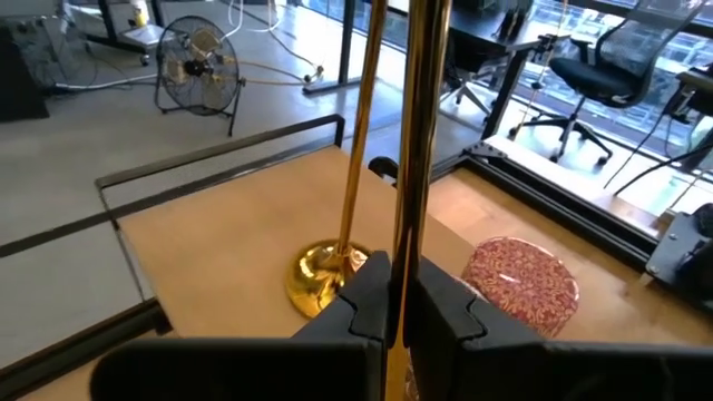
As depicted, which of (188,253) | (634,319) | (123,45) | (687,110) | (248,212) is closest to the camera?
(188,253)

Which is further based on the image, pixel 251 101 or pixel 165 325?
pixel 251 101

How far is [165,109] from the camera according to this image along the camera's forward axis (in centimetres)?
229.5

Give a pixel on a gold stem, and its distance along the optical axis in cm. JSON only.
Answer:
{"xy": [427, 134], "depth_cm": 7.4}

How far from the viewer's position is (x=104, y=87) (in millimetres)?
2411

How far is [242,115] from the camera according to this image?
2.382 meters

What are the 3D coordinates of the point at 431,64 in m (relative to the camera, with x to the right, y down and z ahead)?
(0.014, -0.026, 0.068)

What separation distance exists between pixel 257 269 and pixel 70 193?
1.885 meters

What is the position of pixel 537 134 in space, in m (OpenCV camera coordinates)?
(1.322, -0.519, 2.669)

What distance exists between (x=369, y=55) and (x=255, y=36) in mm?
3940

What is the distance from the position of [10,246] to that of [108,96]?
1357mm

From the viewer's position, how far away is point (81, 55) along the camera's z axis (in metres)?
2.683

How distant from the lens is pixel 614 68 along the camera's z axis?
2337 millimetres

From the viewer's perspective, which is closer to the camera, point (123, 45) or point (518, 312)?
point (518, 312)

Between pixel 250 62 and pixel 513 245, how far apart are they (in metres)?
3.242

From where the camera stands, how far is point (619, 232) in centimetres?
53.9

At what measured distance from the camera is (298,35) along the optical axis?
375.8 cm

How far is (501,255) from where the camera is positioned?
214mm
